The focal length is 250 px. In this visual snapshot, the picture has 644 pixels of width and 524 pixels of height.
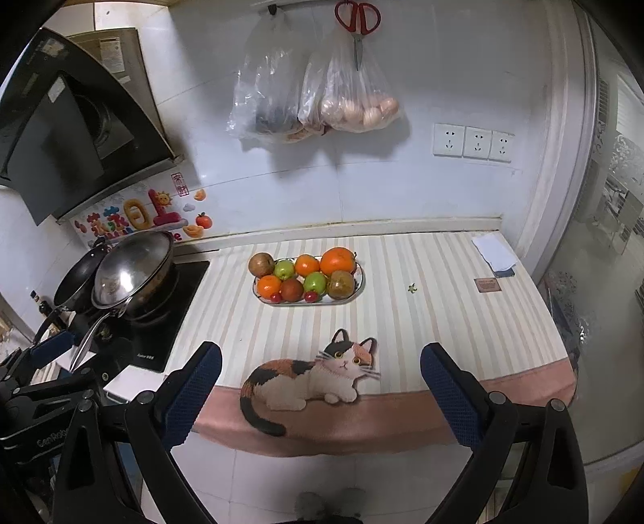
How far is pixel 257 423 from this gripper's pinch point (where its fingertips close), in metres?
0.376

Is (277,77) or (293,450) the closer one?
(277,77)

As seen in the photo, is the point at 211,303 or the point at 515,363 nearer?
the point at 515,363

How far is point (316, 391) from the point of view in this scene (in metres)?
0.431

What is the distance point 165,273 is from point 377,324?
545mm

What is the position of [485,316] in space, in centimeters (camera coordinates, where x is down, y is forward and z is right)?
(9.8, 47.8, 38.2)

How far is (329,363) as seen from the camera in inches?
18.46

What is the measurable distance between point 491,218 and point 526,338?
0.418 metres

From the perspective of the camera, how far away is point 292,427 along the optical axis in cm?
38.4

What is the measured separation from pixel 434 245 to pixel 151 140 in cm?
80.6

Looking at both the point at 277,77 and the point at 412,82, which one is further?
the point at 412,82

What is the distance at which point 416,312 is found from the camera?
520 mm

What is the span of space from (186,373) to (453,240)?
752 millimetres

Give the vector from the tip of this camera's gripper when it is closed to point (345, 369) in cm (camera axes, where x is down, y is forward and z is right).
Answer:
(14.8, 32.5, 4.8)

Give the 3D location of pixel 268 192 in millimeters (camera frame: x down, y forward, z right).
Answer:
(-227, 661, -145)

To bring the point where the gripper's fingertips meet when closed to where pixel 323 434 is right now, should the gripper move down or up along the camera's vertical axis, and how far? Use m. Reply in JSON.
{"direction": "down", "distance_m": 0.244}

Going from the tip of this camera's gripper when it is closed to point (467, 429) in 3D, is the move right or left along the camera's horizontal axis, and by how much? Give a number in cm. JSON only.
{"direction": "right", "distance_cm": 5.2}

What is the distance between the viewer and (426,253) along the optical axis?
646 mm

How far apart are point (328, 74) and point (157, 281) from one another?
0.616 m

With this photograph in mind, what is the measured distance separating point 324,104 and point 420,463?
1327mm

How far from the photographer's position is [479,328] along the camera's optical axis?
1.511ft

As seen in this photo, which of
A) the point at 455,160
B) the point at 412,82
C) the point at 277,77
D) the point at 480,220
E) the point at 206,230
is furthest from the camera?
the point at 206,230

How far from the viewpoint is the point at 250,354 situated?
1.659ft

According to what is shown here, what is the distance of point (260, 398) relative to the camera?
0.431 metres

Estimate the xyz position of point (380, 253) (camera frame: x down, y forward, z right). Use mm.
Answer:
(-56, 671, 165)

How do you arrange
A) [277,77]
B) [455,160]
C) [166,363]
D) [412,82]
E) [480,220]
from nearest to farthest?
1. [277,77]
2. [412,82]
3. [166,363]
4. [455,160]
5. [480,220]

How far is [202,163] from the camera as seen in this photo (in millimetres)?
588
